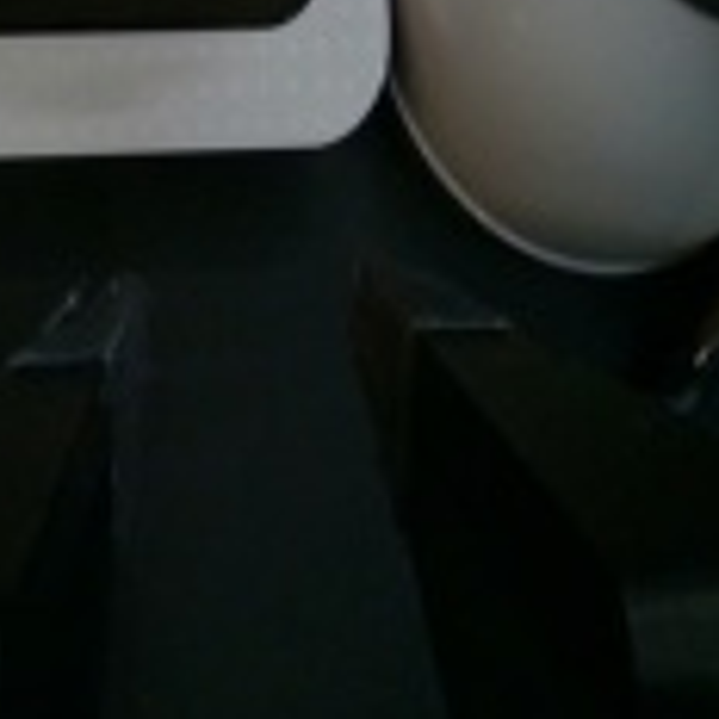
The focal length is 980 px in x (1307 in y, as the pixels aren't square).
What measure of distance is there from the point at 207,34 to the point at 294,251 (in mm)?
52

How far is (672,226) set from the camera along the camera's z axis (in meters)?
0.222

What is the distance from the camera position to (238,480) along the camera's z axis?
0.240 meters

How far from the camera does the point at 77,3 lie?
0.203 meters

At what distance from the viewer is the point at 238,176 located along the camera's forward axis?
243 mm

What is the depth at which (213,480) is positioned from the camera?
0.238 meters

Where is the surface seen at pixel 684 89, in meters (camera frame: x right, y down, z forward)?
(0.063, -0.040, 0.201)

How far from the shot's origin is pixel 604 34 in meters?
0.198

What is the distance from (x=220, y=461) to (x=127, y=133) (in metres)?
0.066

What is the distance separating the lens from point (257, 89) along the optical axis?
212mm

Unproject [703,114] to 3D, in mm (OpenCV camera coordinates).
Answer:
(68, -37, 204)

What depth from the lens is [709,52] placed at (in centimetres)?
19.7

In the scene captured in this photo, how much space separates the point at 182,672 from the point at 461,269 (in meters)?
0.101

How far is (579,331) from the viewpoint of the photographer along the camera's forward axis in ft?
0.846

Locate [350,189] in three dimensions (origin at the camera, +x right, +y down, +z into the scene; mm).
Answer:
(-3, -33, 248)

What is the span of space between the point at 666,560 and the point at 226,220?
0.174 meters
